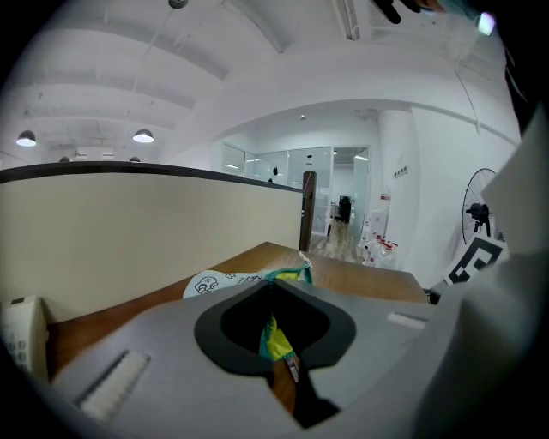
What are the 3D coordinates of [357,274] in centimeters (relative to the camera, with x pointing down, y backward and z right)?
(17.4, -33.0, 25.8)

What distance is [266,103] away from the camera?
1.635 meters

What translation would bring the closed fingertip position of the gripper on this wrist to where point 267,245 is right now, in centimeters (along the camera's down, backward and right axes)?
(6.9, -43.6, -2.8)

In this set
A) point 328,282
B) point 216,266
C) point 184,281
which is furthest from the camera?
point 216,266

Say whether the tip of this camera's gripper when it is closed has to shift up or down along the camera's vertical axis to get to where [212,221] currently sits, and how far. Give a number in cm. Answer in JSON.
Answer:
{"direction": "up", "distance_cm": 4.1}

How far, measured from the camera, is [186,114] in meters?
2.843

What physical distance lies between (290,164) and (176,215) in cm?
378.3

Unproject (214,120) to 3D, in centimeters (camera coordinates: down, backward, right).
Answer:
(-209.7, -227.8, -123.0)

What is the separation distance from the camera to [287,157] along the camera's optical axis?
361.6cm

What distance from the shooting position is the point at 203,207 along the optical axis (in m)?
0.314

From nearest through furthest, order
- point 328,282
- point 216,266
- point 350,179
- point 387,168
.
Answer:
point 328,282 < point 216,266 < point 387,168 < point 350,179

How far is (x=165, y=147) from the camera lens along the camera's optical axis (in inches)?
132.99

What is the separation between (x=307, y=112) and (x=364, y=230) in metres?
2.623

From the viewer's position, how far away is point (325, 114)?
2752 mm

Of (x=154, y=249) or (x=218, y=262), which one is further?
(x=218, y=262)

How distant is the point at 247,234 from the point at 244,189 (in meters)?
0.169

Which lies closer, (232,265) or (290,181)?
(232,265)

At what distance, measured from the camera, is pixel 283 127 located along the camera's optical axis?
3.371 meters

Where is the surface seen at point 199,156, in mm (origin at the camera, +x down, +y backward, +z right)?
(-1542, -2851, -1831)

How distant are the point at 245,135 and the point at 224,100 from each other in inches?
61.12

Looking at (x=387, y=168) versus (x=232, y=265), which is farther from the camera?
(x=387, y=168)

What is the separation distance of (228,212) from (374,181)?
3356 mm

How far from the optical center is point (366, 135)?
7.959 ft

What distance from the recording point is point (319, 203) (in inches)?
132.44

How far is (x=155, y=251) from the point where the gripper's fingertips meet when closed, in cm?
27.5

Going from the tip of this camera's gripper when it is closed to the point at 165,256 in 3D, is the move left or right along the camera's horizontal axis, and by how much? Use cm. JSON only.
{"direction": "left", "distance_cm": 24.5}

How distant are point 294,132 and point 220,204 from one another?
3840 millimetres
